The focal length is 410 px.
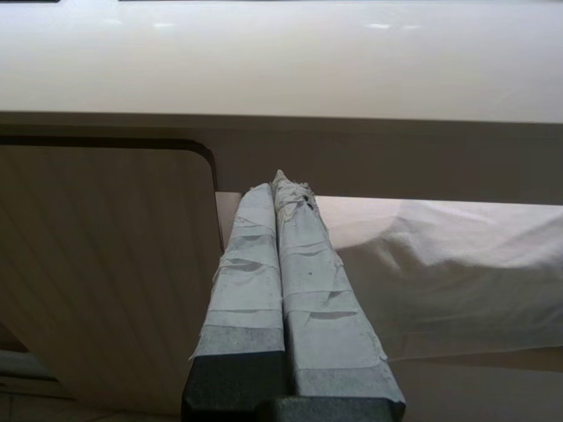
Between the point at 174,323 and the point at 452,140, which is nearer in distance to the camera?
the point at 452,140

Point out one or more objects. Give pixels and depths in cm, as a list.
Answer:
- fluted cabinet door (57, 252): 48.6 cm
- white cloth (465, 271): 63.2 cm

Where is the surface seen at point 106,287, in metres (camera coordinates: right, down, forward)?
(-0.249, 0.109, 0.545)

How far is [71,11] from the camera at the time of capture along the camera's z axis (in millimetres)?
491

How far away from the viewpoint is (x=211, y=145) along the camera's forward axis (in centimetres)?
36.3

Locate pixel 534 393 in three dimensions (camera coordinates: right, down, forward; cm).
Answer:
(47.2, 34.3, 79.2)

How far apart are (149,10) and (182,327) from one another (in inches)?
17.90

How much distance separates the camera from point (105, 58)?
403 millimetres

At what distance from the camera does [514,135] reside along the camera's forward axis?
13.53 inches

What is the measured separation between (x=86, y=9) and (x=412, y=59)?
0.404m

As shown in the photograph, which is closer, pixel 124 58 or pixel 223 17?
pixel 124 58

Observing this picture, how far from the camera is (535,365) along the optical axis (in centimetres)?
73.3

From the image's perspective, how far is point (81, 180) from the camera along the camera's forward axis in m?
0.392

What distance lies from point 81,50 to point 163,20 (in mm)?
109

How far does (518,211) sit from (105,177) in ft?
2.089

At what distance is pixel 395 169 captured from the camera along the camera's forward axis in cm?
37.1

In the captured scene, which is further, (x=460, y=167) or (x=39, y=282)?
(x=39, y=282)

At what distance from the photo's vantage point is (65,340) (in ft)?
2.241
